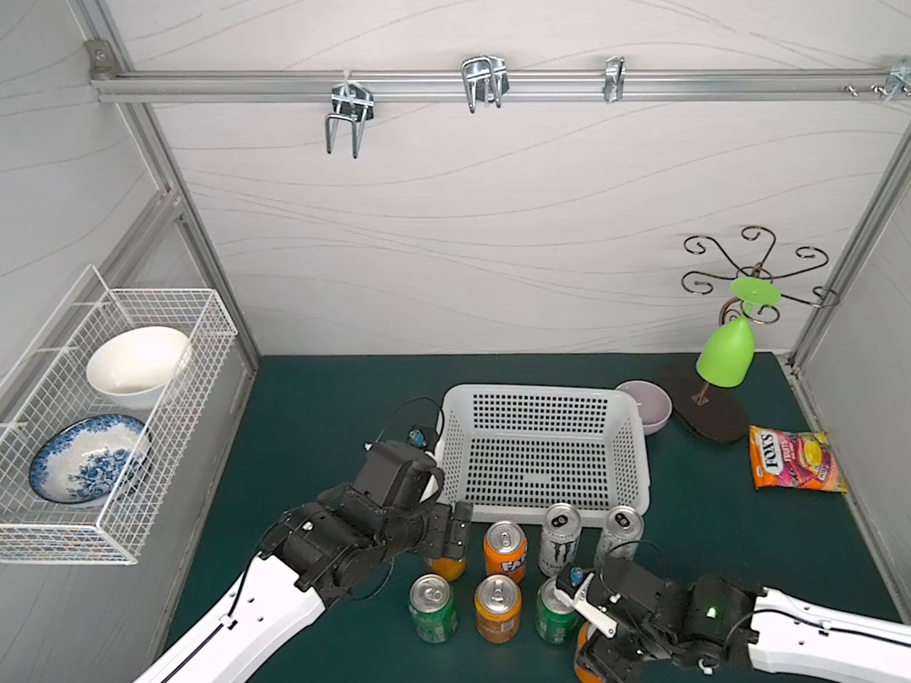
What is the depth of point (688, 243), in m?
0.970
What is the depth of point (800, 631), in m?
0.512
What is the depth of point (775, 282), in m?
0.921
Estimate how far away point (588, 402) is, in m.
1.059
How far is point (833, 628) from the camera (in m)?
0.499
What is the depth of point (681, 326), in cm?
122.3
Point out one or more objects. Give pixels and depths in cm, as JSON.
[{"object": "orange soda can back", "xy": [499, 597], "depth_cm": 78.9}, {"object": "green lamp with dark base", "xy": [717, 412], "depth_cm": 114.0}, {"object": "purple bowl", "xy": [655, 402], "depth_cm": 112.1}, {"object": "Fox's candy bag", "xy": [779, 459], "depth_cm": 104.6}]
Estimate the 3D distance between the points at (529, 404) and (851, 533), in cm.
62.3
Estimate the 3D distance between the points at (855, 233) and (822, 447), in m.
0.396
